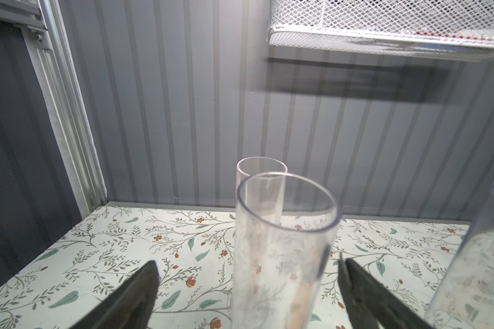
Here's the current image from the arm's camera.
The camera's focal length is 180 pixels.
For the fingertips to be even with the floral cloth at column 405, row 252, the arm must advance 19.8 cm.
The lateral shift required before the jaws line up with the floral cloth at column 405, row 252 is 32.5 cm right.
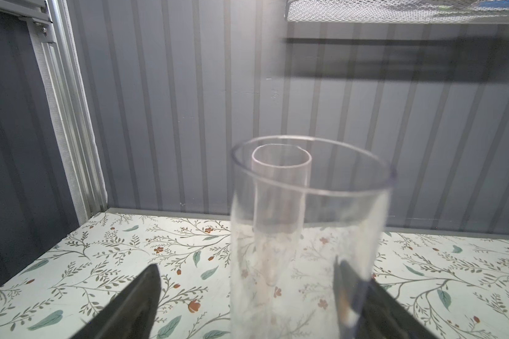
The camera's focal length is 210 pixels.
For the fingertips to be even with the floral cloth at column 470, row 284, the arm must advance 12.9 cm.
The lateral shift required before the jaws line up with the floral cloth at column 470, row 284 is 32.8 cm right.
